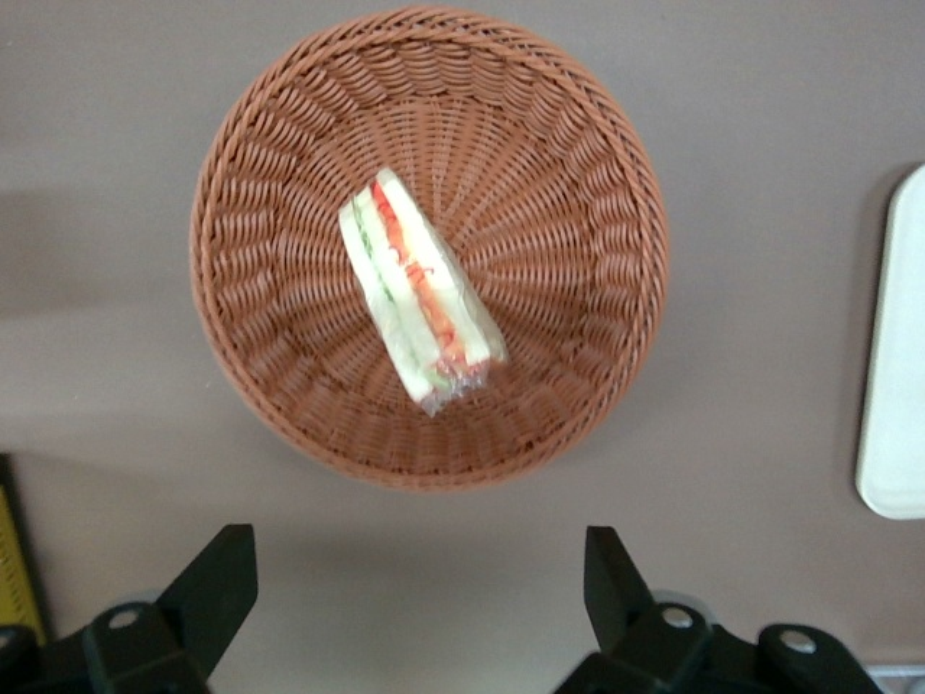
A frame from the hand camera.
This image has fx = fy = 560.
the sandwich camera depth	29.9cm
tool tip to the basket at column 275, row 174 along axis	22.1cm
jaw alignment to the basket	10.9cm to the left, 13.4cm up
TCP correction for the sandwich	1.2cm to the left, 5.6cm up
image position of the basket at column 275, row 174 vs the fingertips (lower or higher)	higher
